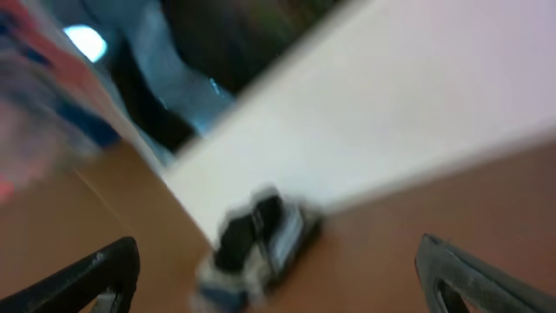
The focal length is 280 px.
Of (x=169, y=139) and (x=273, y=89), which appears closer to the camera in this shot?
(x=273, y=89)

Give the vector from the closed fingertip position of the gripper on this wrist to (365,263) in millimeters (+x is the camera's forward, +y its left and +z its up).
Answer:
(357, -145, -138)

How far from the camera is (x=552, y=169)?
0.38 m

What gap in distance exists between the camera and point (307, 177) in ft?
2.45

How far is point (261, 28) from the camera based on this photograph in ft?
2.26

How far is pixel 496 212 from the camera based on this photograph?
37.2cm

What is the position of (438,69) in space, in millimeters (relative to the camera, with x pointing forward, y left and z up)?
(485, -282, 149)

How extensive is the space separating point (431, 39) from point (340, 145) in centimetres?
27.4

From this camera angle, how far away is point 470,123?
50.0cm

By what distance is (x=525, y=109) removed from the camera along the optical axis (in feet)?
1.49

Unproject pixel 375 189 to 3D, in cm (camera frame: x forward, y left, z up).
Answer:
(64.0, -22.8, -7.9)

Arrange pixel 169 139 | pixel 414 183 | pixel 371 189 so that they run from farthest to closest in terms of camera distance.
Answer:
pixel 169 139, pixel 371 189, pixel 414 183

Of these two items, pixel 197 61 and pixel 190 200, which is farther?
pixel 190 200

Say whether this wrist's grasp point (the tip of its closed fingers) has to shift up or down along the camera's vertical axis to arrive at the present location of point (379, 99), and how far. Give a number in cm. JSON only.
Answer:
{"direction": "up", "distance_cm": 14.5}

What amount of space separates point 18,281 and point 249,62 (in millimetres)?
875

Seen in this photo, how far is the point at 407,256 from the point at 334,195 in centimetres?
33.2

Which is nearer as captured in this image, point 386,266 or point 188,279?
point 386,266

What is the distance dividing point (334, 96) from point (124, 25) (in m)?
0.72

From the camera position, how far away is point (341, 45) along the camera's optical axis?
546 mm

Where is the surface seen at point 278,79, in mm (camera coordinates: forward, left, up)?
(650, -7, 174)

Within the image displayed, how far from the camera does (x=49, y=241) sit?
2.757 ft

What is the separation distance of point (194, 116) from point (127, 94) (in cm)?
30.9

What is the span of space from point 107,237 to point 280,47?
2.694ft

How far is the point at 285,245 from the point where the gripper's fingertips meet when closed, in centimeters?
51.2

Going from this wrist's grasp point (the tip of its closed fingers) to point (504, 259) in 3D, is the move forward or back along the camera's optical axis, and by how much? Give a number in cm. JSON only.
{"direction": "forward", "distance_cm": 21.6}

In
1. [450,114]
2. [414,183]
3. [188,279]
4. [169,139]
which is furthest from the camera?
[169,139]

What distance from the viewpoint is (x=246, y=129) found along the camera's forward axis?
2.529 feet
